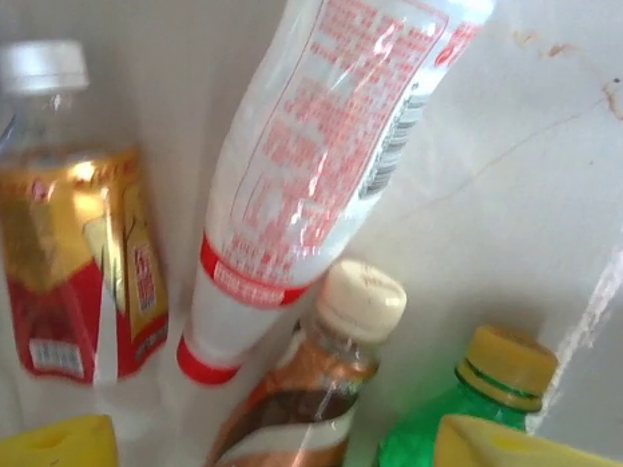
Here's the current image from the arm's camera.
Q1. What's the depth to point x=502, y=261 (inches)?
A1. Maybe 7.9 in.

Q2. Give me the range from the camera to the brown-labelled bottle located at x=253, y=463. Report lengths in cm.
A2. Maybe 19.9 cm.

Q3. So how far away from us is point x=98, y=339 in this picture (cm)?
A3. 19.5 cm.

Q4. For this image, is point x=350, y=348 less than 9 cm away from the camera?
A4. No

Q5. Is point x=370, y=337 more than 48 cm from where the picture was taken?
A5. No

